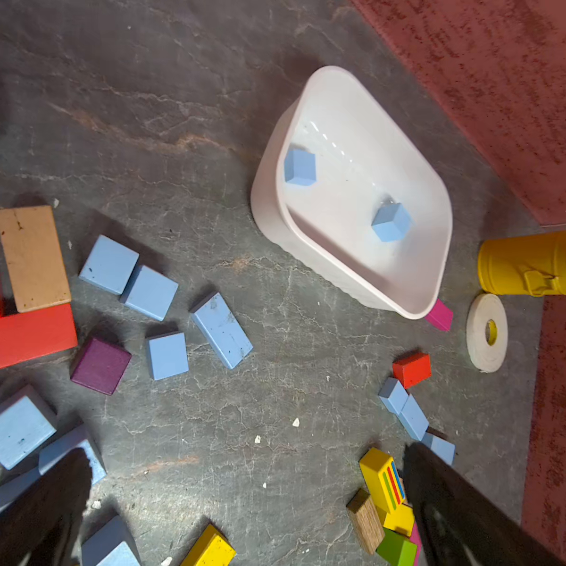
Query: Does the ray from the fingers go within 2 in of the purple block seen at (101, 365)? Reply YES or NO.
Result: NO
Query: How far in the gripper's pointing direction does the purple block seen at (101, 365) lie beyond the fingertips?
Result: 4.2 in
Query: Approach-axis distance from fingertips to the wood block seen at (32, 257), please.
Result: 4.7 in
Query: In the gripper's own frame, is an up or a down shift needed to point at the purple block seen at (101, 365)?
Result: down
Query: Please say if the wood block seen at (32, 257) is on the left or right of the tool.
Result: left
